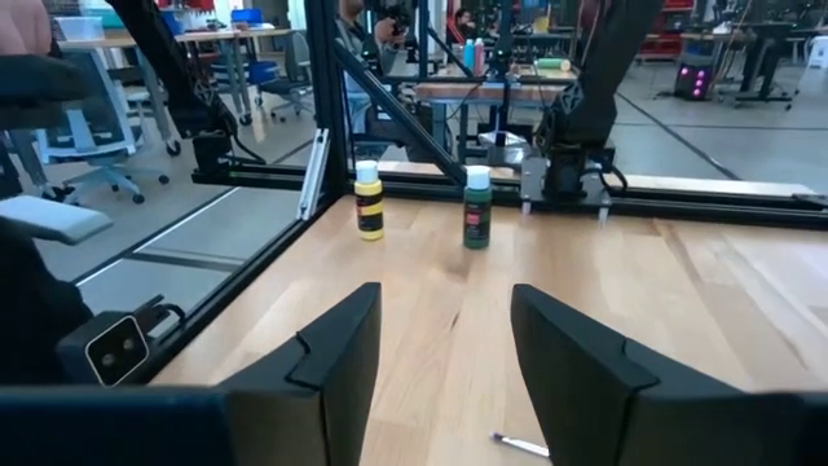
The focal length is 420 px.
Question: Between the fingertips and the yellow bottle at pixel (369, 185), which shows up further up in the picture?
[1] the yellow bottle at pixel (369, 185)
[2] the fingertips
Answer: [1]

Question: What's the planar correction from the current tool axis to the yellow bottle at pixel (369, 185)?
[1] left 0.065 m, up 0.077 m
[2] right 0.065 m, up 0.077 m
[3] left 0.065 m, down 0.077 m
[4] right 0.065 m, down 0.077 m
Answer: [3]

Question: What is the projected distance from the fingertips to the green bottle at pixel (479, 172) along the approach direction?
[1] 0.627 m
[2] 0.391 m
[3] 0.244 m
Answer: [2]

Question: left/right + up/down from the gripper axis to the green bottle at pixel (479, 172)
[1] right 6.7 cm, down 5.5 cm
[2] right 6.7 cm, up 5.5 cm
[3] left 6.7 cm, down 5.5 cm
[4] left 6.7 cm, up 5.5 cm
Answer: [1]

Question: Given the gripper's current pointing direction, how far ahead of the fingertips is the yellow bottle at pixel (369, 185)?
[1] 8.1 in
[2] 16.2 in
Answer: [2]

